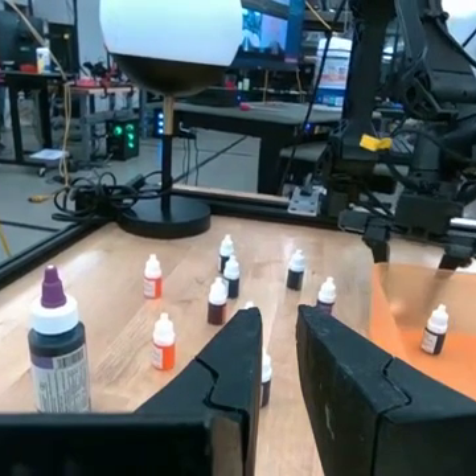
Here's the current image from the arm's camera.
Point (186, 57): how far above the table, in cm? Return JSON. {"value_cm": 25.2}
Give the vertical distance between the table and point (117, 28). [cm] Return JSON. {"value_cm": 28.2}
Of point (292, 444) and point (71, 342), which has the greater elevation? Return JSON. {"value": "point (71, 342)"}
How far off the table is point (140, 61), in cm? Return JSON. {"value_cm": 24.4}
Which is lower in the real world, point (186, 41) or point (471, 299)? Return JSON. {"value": "point (471, 299)"}
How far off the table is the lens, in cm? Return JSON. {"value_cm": 24.1}
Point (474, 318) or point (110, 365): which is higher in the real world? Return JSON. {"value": "point (474, 318)"}
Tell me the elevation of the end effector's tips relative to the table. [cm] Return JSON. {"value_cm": 18.3}
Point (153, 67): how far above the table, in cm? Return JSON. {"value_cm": 23.7}
